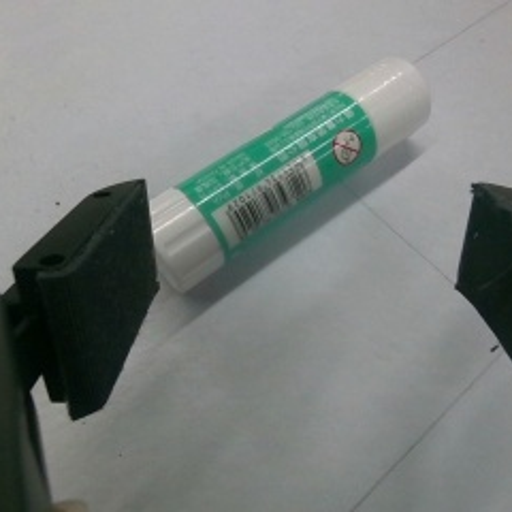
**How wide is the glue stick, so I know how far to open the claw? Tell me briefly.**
Somewhere near 23 millimetres.

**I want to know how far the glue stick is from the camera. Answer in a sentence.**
It's 125 millimetres away.

